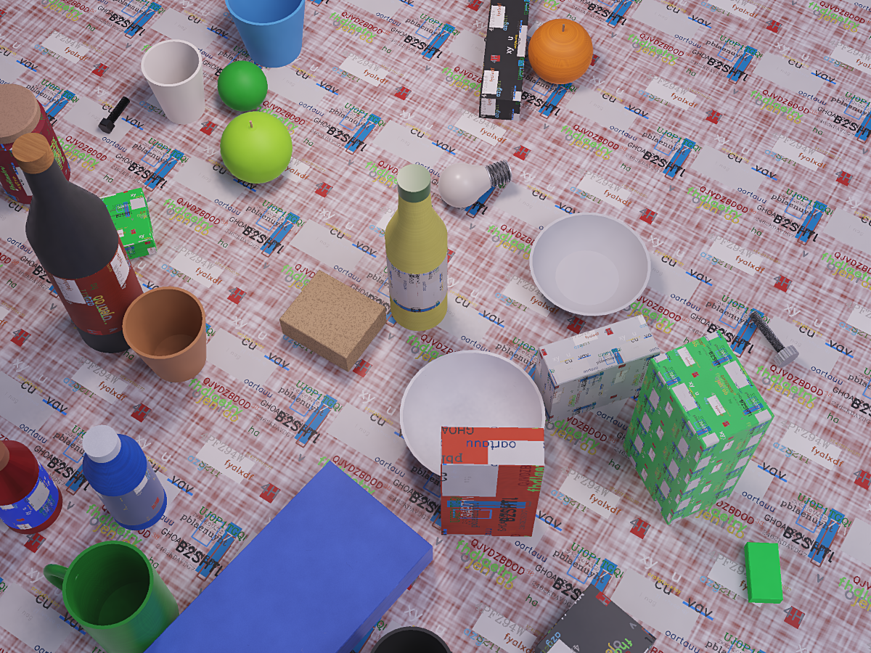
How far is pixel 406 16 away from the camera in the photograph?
4.891 ft

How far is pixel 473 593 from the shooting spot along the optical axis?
3.783ft

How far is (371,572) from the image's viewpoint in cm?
112.1

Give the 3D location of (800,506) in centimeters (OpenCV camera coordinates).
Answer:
(35.1, 17.3, 119.1)

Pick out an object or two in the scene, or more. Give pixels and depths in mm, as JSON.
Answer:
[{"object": "bowl", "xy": [466, 400], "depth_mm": 1243}]

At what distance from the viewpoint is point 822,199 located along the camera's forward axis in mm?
1360

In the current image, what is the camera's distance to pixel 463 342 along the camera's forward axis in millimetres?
1279

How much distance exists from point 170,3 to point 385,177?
14.59 inches

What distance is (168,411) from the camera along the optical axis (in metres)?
1.244

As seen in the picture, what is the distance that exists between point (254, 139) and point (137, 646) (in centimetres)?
53.7

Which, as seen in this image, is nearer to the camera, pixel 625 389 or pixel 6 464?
pixel 6 464

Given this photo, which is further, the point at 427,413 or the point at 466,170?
the point at 466,170

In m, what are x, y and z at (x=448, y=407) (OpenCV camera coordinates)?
(0.013, 0.081, 1.239)

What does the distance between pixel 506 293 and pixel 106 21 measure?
60.5 cm

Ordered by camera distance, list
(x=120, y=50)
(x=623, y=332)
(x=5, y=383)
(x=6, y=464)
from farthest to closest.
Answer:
1. (x=120, y=50)
2. (x=5, y=383)
3. (x=623, y=332)
4. (x=6, y=464)

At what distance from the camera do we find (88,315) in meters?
1.205

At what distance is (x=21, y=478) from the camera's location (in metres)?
1.105

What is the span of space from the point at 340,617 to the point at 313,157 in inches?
21.14
